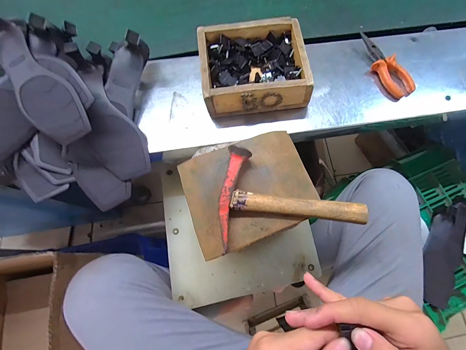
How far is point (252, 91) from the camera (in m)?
0.409
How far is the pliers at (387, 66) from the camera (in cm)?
47.8
